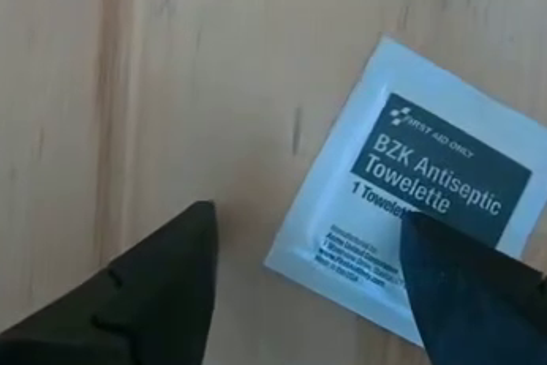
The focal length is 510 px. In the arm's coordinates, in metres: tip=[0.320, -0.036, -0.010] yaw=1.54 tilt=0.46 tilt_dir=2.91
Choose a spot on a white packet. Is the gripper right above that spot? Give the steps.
White packet: at (433, 152)
Spot straight below the gripper: (311, 232)
Error right in the image ≈ 0.021 m
Error up in the image ≈ 0.016 m
Image right, in the arm's axes = (cos(yaw), sin(yaw)) = (cos(1.54), sin(1.54)) = (0.031, 1.000)
Image up, in the arm's axes = (-sin(yaw), cos(yaw)) = (-1.000, 0.031)
Move = error right * image right + error up * image up = 0.021 * (0.031, 1.000) + 0.016 * (-1.000, 0.031) = (-0.015, 0.021) m
New position = tip + move = (0.320, -0.036) + (-0.015, 0.021) = (0.305, -0.015) m
Distance to move = sqrt((-0.015)^2 + 0.021^2) = 0.026 m
Lined up (within 0.02 m)? 0.026 >= 0.02, so no
